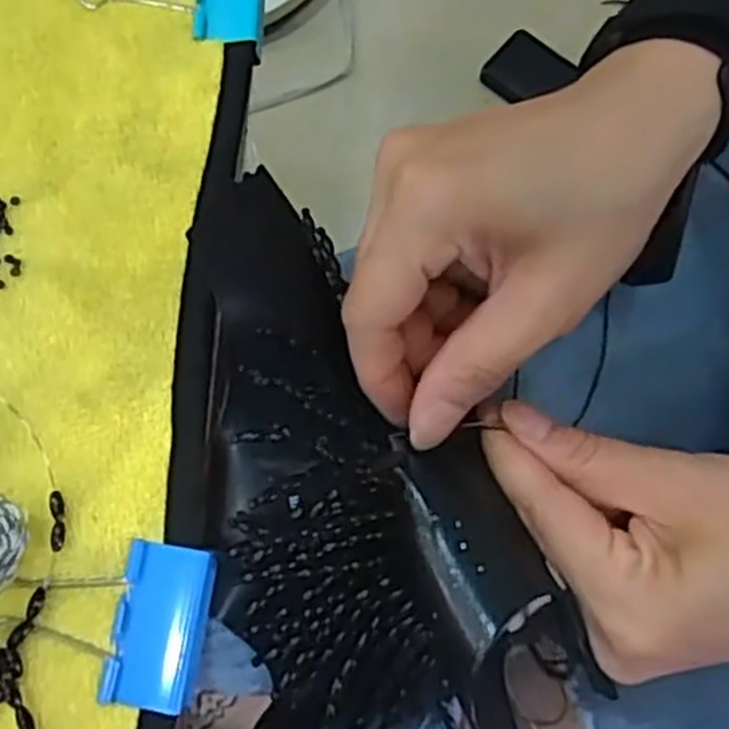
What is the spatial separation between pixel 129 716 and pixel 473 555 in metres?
0.10

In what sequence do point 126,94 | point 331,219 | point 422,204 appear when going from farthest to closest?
point 331,219 > point 126,94 > point 422,204

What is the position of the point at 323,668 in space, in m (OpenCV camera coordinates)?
(-0.012, 0.088, 0.261)

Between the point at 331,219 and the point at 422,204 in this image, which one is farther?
the point at 331,219

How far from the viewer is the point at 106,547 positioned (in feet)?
0.77

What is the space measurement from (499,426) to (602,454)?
32 mm

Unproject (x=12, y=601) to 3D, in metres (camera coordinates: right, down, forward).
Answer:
(-0.094, 0.061, 0.230)

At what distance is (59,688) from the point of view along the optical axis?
8.93 inches

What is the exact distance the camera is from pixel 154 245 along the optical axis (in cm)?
25.0

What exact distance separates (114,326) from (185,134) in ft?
0.21

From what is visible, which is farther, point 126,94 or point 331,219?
point 331,219

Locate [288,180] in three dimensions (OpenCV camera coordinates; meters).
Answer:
(-0.079, -0.192, 0.842)

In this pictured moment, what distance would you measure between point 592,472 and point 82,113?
7.71 inches

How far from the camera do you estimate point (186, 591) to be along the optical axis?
234 mm

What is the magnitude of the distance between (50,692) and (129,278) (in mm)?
112

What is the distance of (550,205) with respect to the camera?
216 mm

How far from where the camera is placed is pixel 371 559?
0.829ft

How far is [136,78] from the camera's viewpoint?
261mm

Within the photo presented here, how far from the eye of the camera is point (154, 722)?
0.23 meters

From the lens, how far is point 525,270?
22.6 cm

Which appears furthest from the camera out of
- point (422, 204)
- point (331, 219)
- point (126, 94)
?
point (331, 219)
